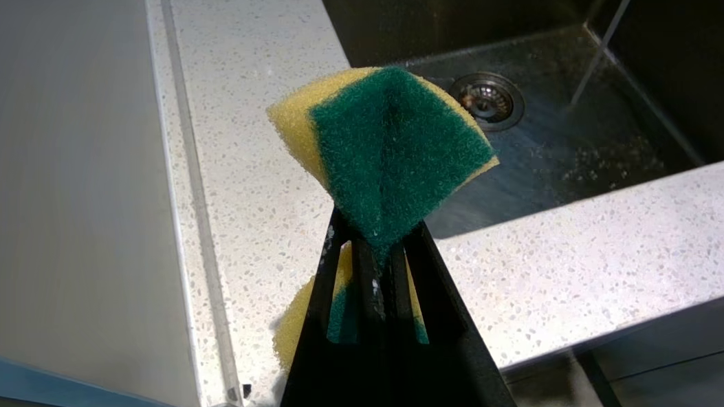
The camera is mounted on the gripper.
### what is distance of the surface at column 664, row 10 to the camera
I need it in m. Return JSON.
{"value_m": 0.681}

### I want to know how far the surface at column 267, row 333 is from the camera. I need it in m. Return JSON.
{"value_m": 0.290}

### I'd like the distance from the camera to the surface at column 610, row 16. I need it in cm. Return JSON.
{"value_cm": 76.3}

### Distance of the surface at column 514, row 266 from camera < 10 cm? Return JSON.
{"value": false}

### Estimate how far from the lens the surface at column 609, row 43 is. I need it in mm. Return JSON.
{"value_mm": 779}

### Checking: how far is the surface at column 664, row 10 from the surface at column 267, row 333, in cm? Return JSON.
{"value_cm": 72.9}

